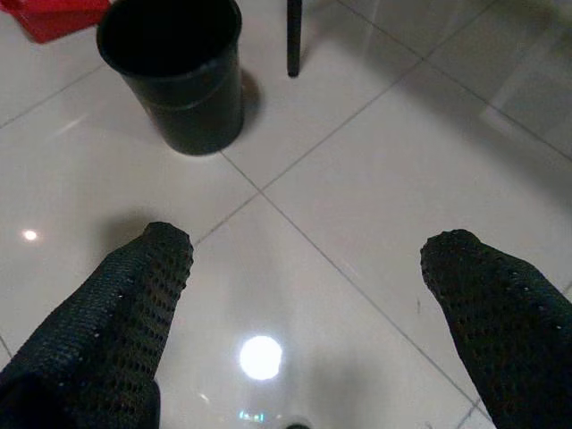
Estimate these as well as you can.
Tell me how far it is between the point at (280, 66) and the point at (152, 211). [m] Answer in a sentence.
They're about 0.456 m apart.
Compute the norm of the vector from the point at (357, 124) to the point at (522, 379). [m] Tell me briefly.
Around 0.796 m, point to point.
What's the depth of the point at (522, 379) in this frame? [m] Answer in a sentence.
The camera is 0.067 m from the point at (522, 379).
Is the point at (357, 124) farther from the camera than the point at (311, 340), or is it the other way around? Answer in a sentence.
The point at (357, 124) is the more distant one.
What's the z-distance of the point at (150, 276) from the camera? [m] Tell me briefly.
About 0.076 m.
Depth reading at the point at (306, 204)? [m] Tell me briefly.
Around 0.746 m.
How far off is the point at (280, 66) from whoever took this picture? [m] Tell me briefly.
Close to 0.879 m.
